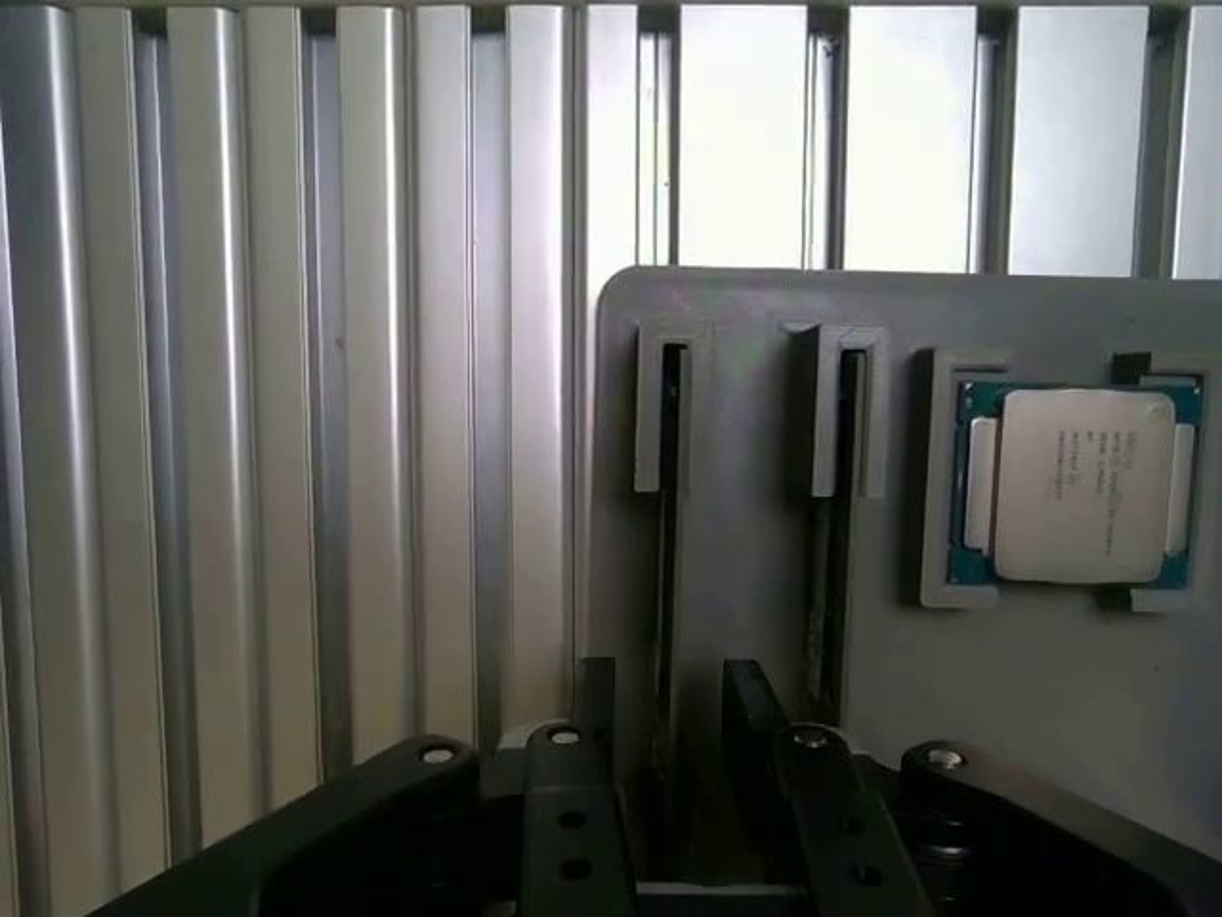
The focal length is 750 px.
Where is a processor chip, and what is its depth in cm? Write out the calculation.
Pixel: (1083, 453)
Edges: (1077, 584), (1089, 391)
Apparent size = sqrt((1089 - 1077)^2 + (584 - 391)^2) = 193 px
Real size ≈ 4.2 cm
Depth = focal length * real size / apparent size = 750 * 4.2 / 193 = 16.3 cm
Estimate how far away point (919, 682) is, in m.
0.178
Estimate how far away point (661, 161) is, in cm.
18.1
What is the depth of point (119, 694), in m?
0.190
